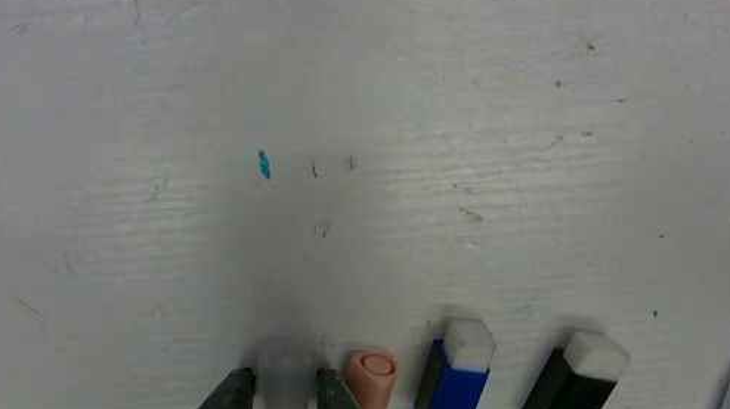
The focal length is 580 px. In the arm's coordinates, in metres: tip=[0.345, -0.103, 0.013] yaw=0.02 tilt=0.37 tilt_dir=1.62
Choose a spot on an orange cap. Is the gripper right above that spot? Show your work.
Orange cap: pixel (371, 369)
Going straight down, the gripper lands at: (292, 372)
Offset right in the image ~ 0.020 m
Offset up in the image ~ 0.004 m
Image right, in the arm's axes = (cos(yaw), sin(yaw)) = (cos(0.02), sin(0.02)) = (1.000, 0.020)
Image up, in the arm's axes = (-sin(yaw), cos(yaw)) = (-0.020, 1.000)
Move = offset right * image right + offset up * image up = 0.020 * (1.000, 0.020) + 0.004 * (-0.020, 1.000) = (0.020, 0.004) m
Goal = tip + move = (0.345, -0.103) + (0.020, 0.004) = (0.365, -0.099) m
Distance to move = sqrt(0.020**2 + 0.004**2) = 0.02040 m
Lined up (within 0.02 m)? 0.02040 >= 0.02, so no
